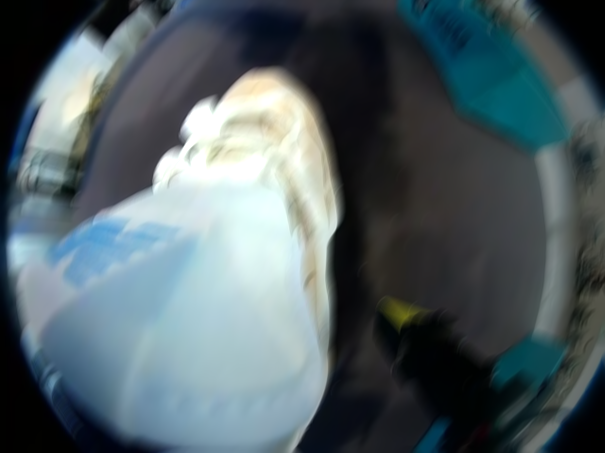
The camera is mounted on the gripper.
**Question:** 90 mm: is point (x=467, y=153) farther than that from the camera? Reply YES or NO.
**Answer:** YES

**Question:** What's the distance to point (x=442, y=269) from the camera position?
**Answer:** 181 mm

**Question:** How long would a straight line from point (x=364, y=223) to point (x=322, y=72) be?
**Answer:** 182 mm

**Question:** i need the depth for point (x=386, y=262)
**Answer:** 177 mm

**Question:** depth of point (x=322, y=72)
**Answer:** 176 mm

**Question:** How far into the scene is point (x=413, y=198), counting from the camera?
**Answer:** 180 mm

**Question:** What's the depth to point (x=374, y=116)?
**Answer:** 179 mm

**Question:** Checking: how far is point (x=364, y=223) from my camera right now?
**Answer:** 176 mm

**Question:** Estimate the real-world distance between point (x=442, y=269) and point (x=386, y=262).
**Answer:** 73 mm

